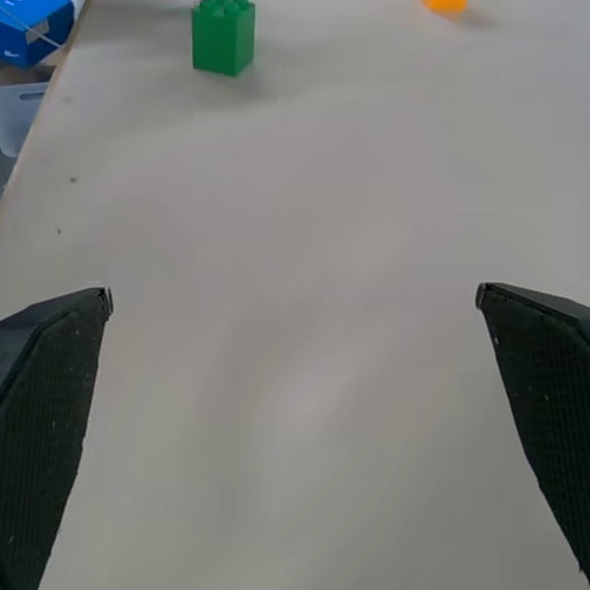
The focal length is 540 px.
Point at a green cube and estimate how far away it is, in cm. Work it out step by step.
Position in the image: (222, 32)
Opposite edges: (193, 31), (255, 35)
Size in pixels = sqrt((255 - 193)^2 + (35 - 31)^2) = 62 px
Real size ≈ 3.9 cm
Distance from the camera = focal length * real size / size in pixels = 540 * 3.9 / 62 = 34.0 cm
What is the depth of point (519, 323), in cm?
8.9
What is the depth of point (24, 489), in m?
0.07
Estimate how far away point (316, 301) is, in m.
0.21
